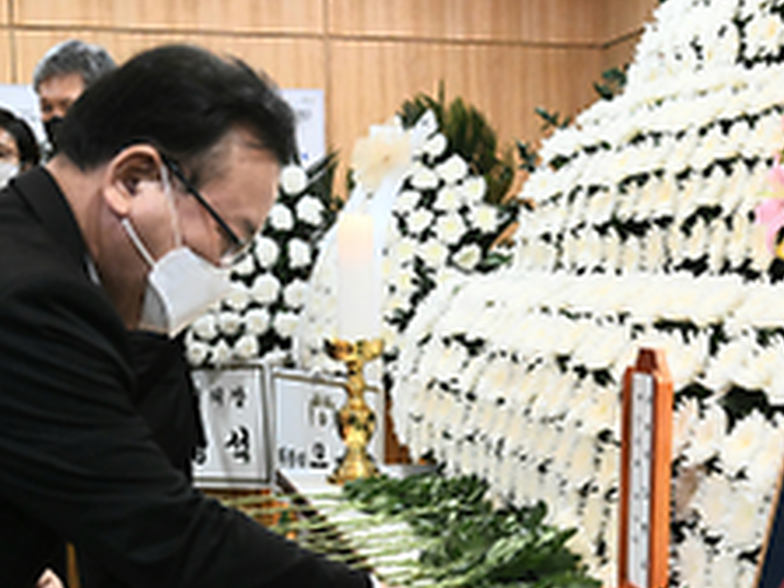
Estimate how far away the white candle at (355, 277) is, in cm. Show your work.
Edge pixels: (359, 212), (358, 342)
Real size ≈ 26.8 cm
Size in pixels = √((359 − 358)² + (342 − 212)²) = 130 px
Focal length ≈ 1310 px
Depth = focal length × real size / size in pixels = 1310 × 26.8 / 130 = 270.1 cm
